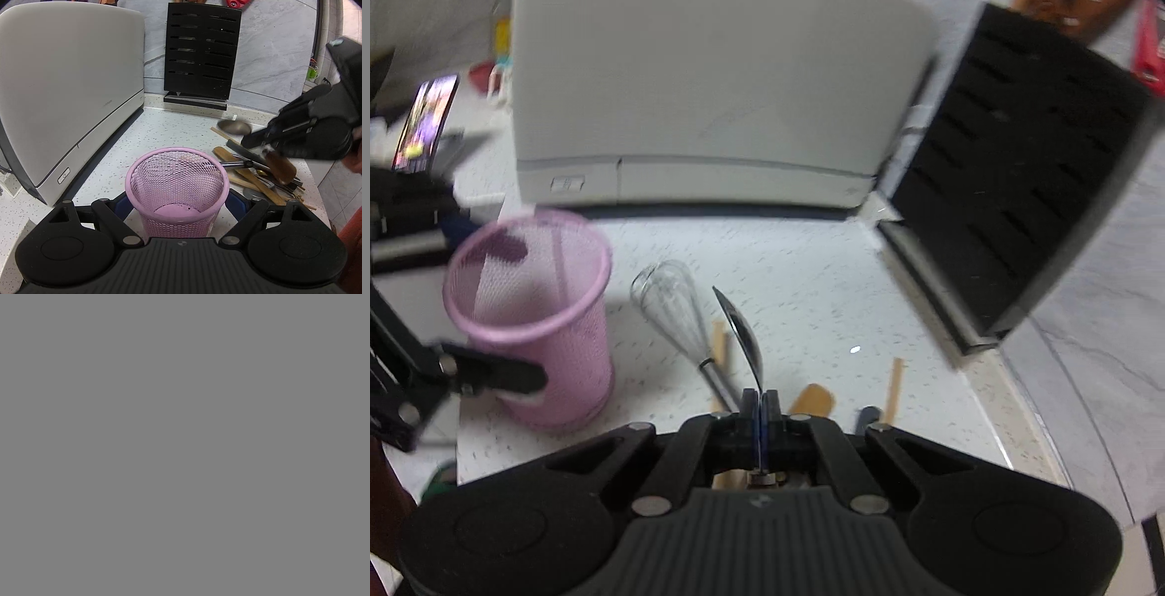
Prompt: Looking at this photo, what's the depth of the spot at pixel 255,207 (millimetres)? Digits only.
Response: 89

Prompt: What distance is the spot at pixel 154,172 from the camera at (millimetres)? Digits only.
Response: 176

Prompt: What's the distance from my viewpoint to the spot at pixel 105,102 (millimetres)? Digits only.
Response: 272

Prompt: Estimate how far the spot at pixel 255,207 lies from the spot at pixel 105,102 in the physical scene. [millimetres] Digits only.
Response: 283

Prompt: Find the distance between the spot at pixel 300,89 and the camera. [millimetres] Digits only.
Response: 354

